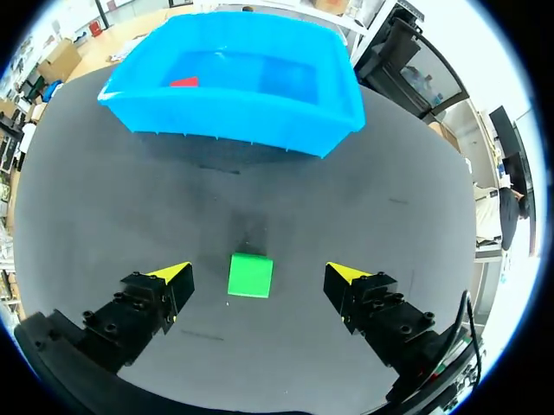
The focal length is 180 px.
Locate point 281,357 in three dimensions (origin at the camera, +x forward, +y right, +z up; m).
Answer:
(0.131, 0.015, -0.153)

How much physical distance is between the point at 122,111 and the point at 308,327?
267 millimetres

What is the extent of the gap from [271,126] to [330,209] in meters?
0.091

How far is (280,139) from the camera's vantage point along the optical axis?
15.5 cm

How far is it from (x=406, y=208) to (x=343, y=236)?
0.105 m

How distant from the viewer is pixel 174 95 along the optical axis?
0.314 feet

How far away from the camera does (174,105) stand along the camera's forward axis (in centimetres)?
11.2

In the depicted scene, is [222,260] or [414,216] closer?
[222,260]

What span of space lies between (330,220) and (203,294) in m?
0.131

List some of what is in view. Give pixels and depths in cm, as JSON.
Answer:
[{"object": "green cube", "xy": [249, 275], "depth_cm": 11.8}]

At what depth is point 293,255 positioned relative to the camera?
0.152 metres

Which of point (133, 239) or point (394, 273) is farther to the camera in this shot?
point (394, 273)

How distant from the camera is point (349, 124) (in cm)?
10.9

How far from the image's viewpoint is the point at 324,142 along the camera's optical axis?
0.477 feet

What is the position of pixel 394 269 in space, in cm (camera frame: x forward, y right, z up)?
(16.2, 14.6, -7.7)

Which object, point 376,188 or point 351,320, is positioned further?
point 376,188

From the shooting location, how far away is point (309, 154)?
0.173 meters

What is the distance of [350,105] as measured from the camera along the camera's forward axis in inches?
4.30
